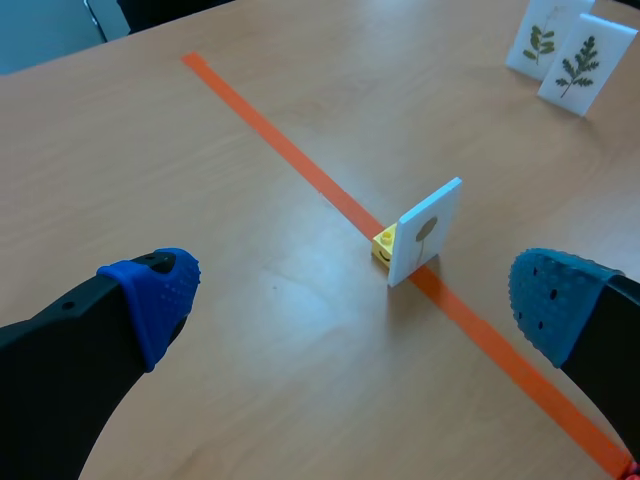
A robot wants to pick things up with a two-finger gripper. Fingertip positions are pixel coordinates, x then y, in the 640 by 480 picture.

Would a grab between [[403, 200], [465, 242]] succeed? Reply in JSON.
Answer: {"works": true}

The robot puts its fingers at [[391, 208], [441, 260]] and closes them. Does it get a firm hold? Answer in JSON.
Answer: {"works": true}

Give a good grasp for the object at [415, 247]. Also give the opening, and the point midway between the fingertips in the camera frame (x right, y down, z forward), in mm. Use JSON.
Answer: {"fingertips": [[397, 209], [446, 250]], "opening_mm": 47, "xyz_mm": [69, -13, 279]}

